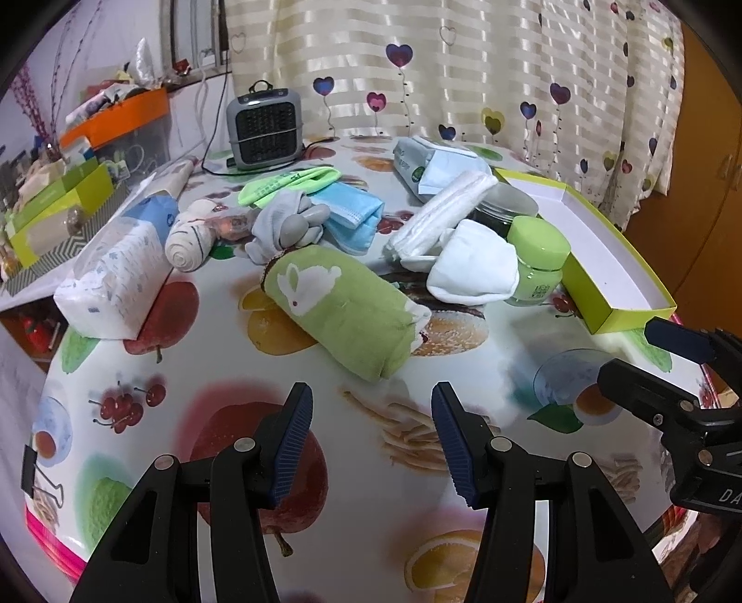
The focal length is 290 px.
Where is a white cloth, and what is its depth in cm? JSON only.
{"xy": [475, 271], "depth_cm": 18.0}
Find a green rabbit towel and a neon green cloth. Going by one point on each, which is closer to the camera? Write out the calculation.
Green rabbit towel: at (364, 321), depth ≈ 16.4 cm
Neon green cloth: at (256, 193), depth ≈ 21.3 cm
Comparison: 16.4 < 21.3
Answer: green rabbit towel
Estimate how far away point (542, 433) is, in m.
0.14
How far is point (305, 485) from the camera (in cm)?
12.7
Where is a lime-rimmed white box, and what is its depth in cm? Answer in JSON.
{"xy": [614, 287], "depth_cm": 23.8}
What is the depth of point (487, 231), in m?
0.19
